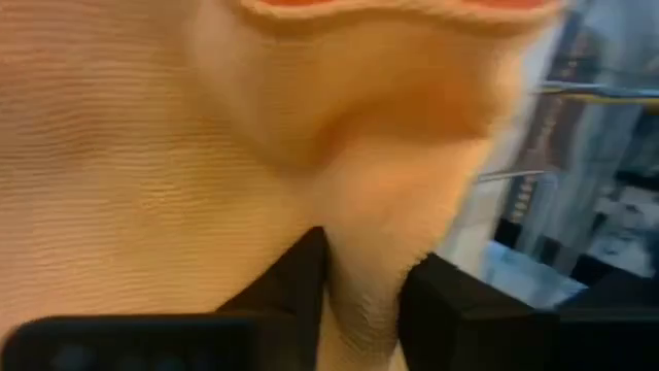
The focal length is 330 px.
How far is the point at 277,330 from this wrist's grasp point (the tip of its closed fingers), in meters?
0.071

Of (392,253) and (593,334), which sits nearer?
(593,334)

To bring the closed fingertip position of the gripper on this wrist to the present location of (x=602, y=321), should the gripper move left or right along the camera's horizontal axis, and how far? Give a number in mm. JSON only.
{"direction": "right", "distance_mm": 18}

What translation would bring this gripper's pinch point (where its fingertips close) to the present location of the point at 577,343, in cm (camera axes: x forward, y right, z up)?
(-7.4, 1.6, 0.2)

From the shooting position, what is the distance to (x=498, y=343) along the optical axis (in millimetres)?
48

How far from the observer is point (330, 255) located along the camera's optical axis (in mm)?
95

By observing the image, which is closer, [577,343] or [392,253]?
[577,343]

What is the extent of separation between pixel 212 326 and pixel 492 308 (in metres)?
0.048

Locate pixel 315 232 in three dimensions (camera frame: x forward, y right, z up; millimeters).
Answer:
(99, -4, -14)

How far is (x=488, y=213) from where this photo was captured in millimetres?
286

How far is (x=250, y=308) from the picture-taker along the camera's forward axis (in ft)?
0.189

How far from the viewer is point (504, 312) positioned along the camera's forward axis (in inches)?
2.25

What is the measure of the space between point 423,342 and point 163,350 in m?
0.057

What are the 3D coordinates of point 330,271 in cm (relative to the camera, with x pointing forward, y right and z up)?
(9.3, 0.1, -2.4)

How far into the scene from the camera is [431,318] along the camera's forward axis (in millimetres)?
69

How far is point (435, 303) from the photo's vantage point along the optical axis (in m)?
0.067

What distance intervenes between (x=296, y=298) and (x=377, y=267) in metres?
0.026

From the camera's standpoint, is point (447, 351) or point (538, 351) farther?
point (447, 351)

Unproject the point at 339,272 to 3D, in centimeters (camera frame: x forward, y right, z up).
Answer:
(9.0, 0.3, -2.3)

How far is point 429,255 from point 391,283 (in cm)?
1.2

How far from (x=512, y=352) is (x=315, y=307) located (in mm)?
41

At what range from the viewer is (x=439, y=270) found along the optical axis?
0.075 m

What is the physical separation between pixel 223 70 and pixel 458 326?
87 millimetres

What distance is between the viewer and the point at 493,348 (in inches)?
1.92
